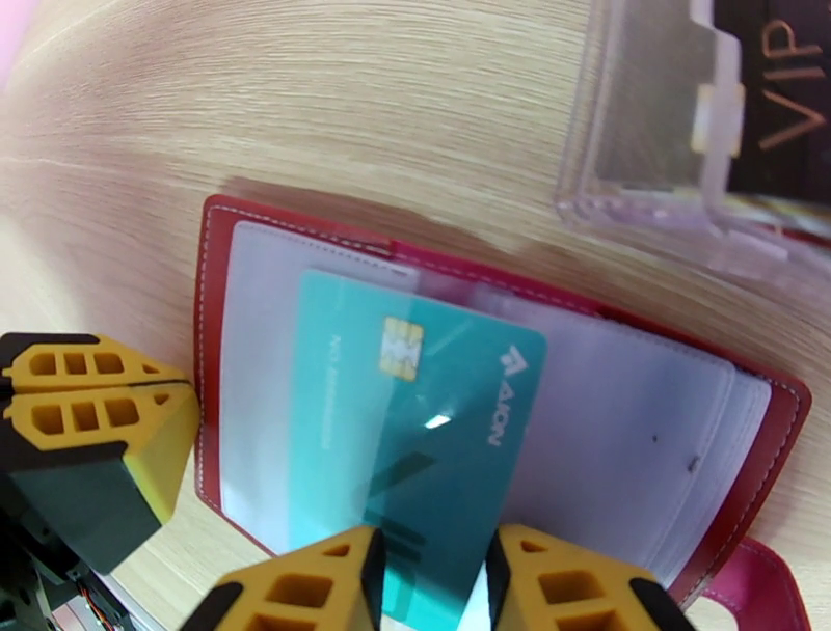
TCP approach offset of the teal credit card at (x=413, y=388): 0.013 m
the red card holder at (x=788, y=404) vertical displacement from TCP boresight, wrist camera: up: 0.041 m
the red card holder left/right of gripper: right
planar fingertip move to the teal credit card: left: 0.005 m, up: 0.035 m
